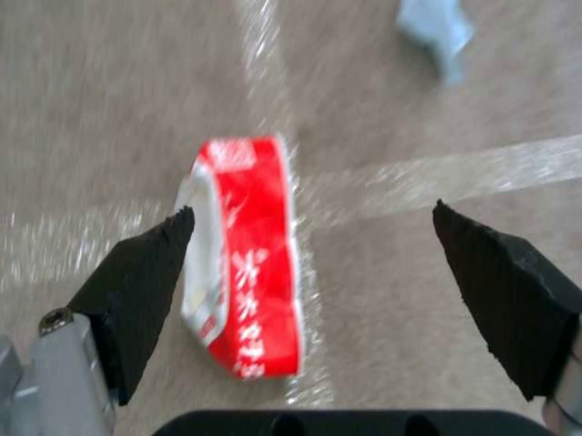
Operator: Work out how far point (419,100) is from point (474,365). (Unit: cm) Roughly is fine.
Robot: That's roughly 21 centimeters.
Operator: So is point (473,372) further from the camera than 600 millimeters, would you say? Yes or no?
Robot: no
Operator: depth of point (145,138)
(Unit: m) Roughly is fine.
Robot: It's roughly 0.25 meters from the lens.
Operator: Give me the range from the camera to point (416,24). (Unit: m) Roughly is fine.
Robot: It's about 0.31 meters away.
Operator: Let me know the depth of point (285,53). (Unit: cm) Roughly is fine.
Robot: About 29 centimeters.
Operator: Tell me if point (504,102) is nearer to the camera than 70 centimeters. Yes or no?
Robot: yes
